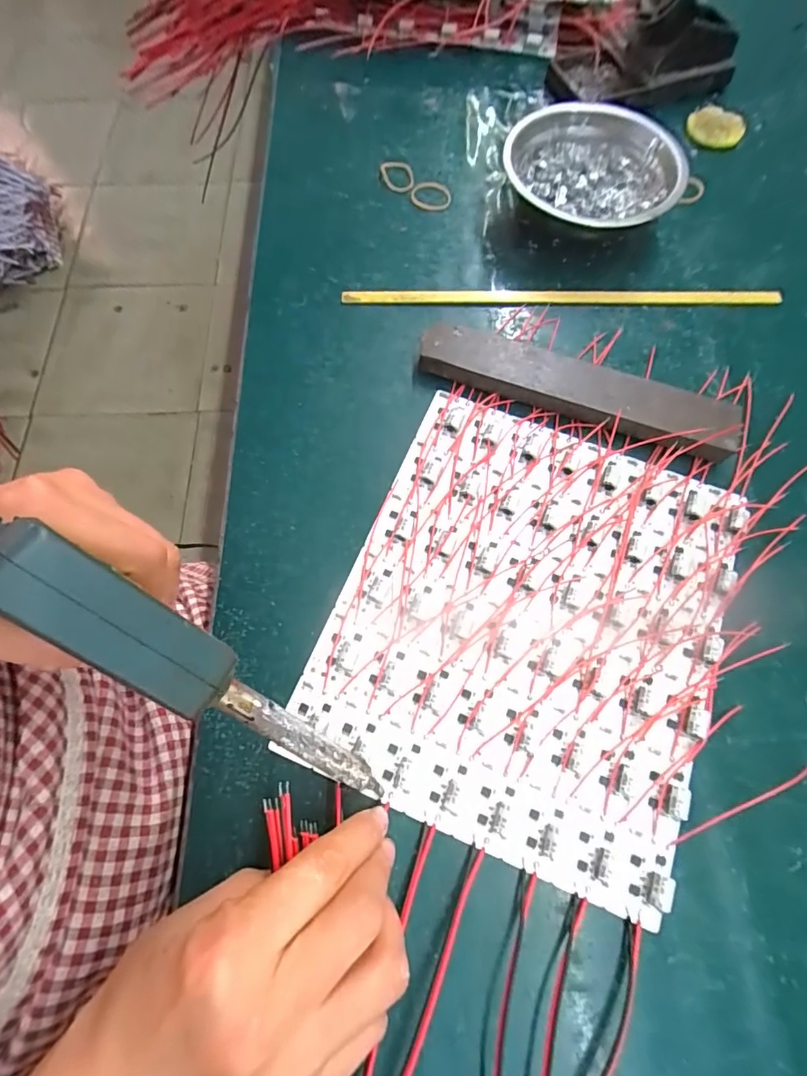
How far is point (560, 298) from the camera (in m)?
0.342
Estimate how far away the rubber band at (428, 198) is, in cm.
38.7
